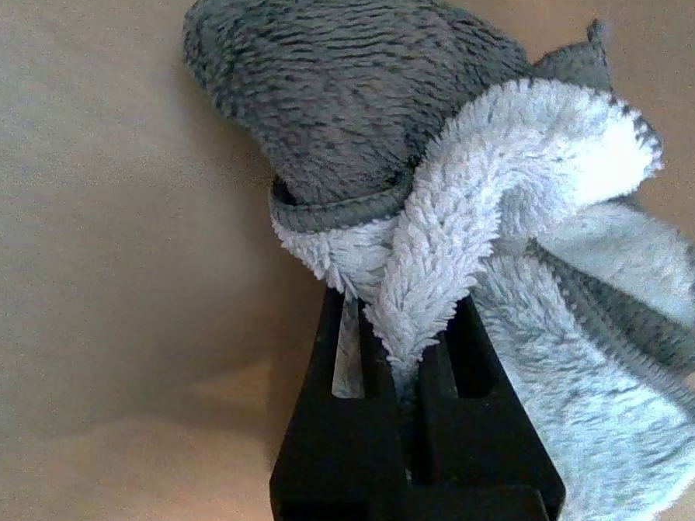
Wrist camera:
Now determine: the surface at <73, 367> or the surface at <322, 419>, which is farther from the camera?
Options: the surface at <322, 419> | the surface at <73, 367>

the surface at <73, 367>

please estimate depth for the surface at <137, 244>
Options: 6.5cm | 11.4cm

11.4cm

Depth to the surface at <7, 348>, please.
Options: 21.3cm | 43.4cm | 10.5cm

10.5cm

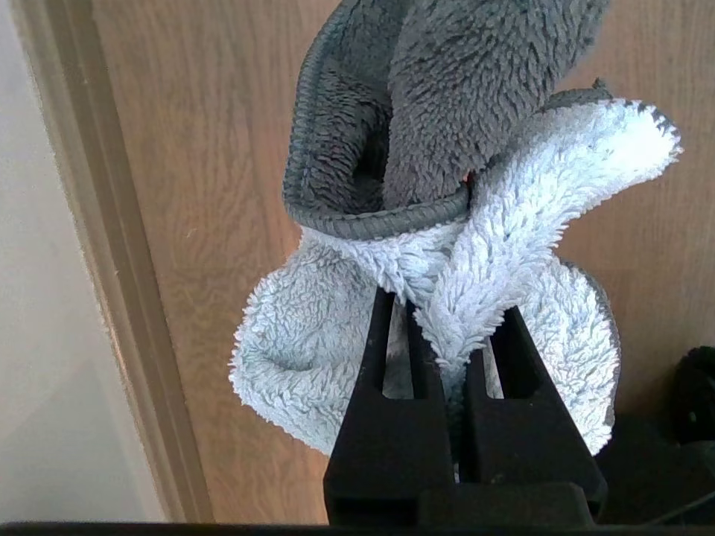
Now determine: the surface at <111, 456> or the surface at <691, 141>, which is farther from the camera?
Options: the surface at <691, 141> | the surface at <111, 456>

the surface at <111, 456>

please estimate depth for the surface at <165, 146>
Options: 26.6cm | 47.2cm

47.2cm

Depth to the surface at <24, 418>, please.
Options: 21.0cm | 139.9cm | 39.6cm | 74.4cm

39.6cm

